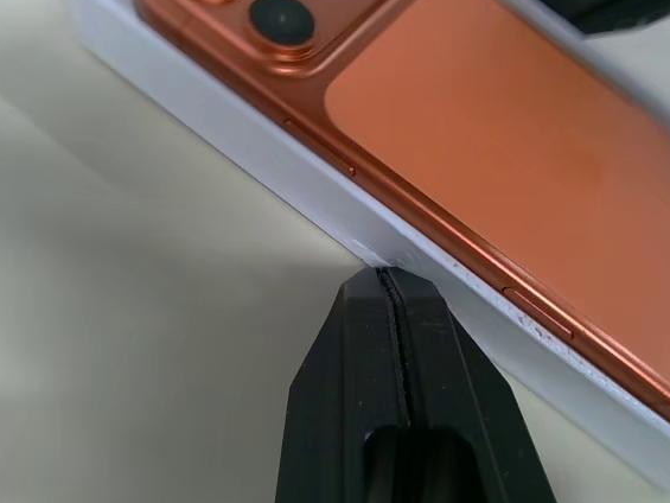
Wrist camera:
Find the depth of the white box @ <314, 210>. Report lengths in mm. It's 99mm away.
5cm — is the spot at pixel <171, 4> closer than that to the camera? No.
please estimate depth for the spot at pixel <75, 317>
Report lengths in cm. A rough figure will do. Somewhere near 9cm.
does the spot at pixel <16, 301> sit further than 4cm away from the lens Yes.
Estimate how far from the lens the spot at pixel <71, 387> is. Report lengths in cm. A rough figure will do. Estimated at 8cm.
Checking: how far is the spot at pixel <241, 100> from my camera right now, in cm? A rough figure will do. It's about 9cm away.
